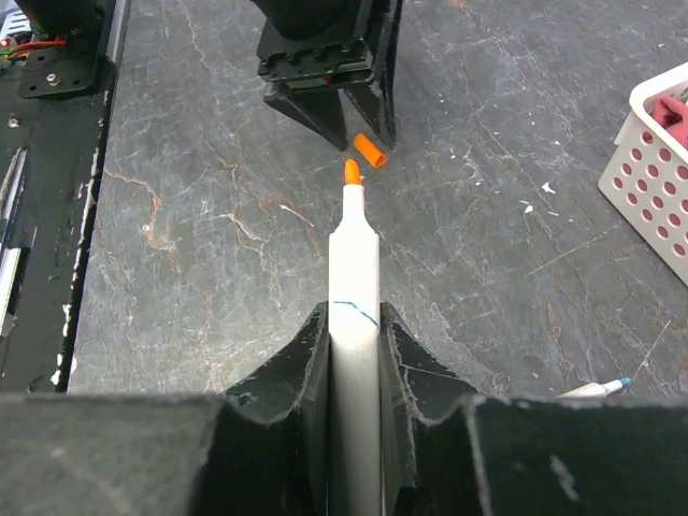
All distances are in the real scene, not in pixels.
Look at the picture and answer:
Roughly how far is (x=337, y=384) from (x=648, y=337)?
26.5cm

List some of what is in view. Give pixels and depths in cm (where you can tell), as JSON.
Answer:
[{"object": "orange-tipped marker pen", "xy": [354, 258], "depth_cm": 11.7}, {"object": "blue-tipped pen", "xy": [596, 387]}]

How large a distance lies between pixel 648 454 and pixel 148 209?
383 millimetres

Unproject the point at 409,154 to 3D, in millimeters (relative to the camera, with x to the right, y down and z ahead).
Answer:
(52, -83, 369)

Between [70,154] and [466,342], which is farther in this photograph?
[70,154]

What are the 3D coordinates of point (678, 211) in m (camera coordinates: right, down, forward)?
(0.204, -0.029, 0.273)

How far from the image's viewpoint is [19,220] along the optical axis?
0.37 m

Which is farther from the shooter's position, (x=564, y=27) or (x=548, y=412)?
(x=564, y=27)

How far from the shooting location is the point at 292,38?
0.29 m

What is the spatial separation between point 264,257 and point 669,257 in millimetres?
276

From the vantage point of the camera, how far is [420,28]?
0.44m

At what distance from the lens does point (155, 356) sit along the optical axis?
1.022ft

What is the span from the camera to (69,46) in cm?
45.2

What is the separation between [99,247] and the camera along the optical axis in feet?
1.17

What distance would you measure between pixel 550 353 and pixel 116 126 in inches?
15.53

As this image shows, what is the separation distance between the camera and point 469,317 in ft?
0.99

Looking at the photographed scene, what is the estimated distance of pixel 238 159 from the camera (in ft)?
1.26

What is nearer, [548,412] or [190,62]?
[548,412]
